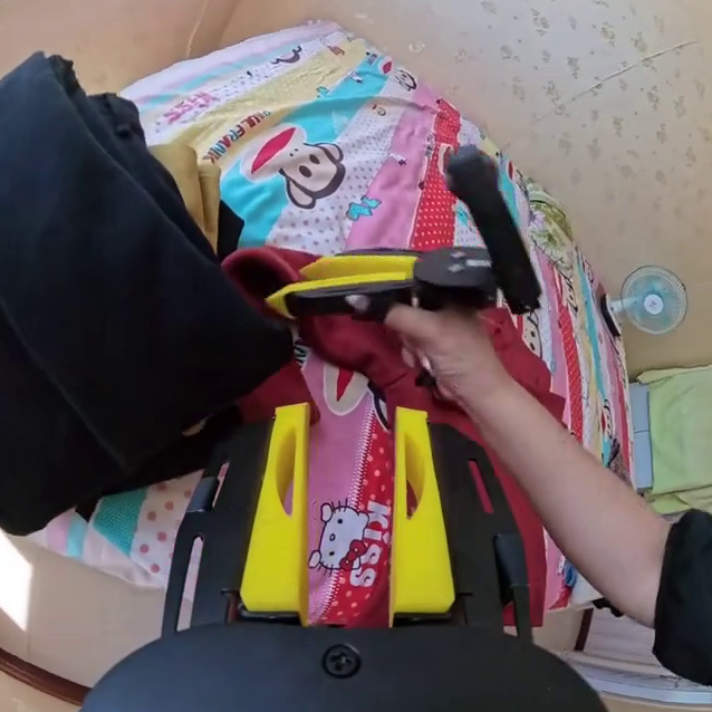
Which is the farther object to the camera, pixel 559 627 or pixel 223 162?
pixel 559 627

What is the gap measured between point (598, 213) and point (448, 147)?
1.153 m

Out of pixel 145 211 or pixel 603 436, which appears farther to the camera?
pixel 603 436

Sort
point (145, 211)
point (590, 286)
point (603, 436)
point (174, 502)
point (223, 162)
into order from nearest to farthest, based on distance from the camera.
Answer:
point (145, 211)
point (174, 502)
point (223, 162)
point (603, 436)
point (590, 286)

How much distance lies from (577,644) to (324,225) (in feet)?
12.382

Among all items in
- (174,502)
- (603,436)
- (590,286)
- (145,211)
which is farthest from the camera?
(590,286)

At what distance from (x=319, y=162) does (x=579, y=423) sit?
3.614 ft

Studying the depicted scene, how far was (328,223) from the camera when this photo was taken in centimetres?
55.2

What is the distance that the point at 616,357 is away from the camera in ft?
4.879

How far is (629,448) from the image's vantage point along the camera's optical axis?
1237 mm

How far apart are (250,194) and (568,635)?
11.655ft

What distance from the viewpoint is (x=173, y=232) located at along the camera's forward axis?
0.164 m

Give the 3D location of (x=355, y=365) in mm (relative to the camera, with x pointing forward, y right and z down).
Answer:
(477, -1, 14)

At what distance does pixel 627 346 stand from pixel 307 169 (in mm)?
2755

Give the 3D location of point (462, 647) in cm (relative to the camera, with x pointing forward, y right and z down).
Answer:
(3.9, 2.0, 5.2)

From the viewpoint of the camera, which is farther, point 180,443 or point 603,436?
point 603,436

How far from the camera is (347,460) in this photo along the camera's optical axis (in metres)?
0.419

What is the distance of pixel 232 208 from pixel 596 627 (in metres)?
3.772

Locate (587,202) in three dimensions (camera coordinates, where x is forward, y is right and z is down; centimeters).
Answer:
(139.6, 127.5, -92.5)

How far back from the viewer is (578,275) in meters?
1.460

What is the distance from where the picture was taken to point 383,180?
0.677 meters

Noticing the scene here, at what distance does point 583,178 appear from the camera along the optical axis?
130.0 cm

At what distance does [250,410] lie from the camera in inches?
12.89
